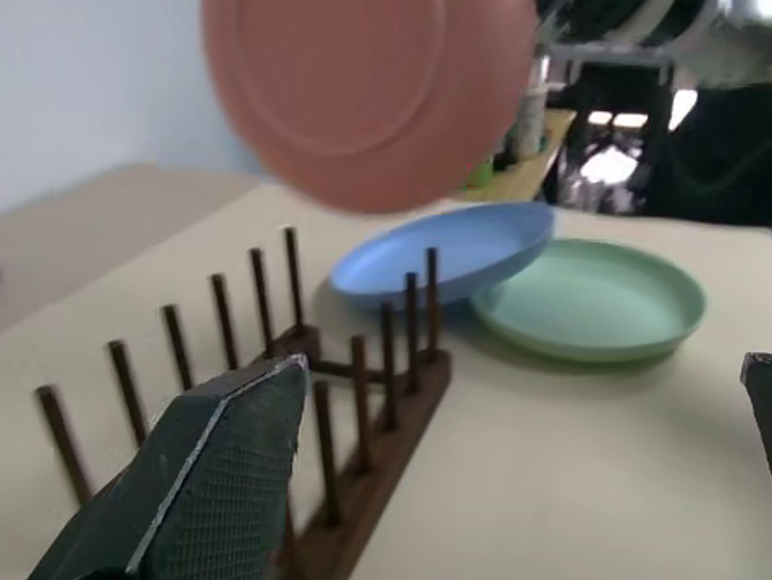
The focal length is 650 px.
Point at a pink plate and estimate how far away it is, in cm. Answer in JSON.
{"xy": [432, 67], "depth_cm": 25.5}
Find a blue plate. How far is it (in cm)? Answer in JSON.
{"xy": [486, 244], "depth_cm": 57.0}
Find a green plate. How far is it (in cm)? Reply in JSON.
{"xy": [598, 302], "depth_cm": 52.1}
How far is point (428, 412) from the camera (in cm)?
37.6
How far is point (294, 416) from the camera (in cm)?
9.7
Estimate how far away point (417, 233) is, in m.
0.59
